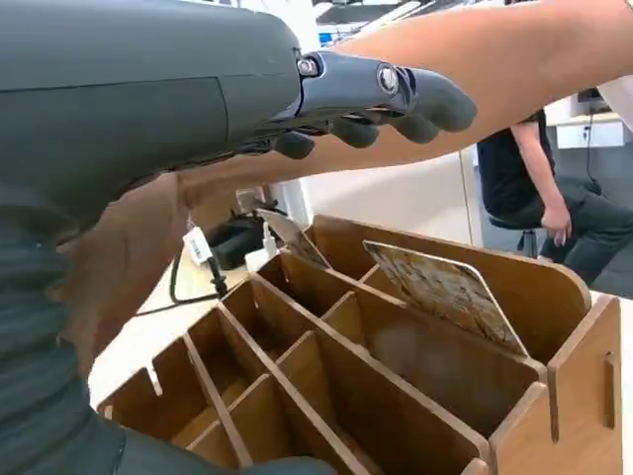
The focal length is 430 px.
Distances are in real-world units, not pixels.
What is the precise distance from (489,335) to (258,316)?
181mm

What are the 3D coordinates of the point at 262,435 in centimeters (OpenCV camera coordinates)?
(-2.2, 8.4, 18.1)

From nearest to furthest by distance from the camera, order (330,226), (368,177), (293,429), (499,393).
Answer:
(499,393) → (293,429) → (330,226) → (368,177)

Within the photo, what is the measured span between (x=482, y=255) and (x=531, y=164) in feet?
4.816

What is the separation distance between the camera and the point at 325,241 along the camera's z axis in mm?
269

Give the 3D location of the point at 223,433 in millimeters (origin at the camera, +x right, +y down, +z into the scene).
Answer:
(-37, 79, 174)

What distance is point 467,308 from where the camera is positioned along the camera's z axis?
121 mm

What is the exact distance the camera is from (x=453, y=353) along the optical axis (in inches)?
5.51

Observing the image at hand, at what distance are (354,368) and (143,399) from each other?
160 mm

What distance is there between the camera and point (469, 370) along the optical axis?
13.5 centimetres

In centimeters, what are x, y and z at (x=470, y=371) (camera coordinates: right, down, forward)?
(5.1, 4.4, 13.5)

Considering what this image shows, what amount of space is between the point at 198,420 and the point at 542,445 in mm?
218

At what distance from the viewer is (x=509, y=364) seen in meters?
0.116

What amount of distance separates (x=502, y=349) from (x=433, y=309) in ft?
0.097

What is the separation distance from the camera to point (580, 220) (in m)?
1.449

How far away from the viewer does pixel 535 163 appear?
1.405m

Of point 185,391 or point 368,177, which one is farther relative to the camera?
point 368,177

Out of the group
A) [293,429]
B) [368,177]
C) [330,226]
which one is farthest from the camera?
[368,177]

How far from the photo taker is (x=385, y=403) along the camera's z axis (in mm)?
145

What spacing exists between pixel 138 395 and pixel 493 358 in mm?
215

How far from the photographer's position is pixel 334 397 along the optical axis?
189 mm

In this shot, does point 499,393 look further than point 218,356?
No

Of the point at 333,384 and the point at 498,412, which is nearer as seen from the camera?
the point at 498,412
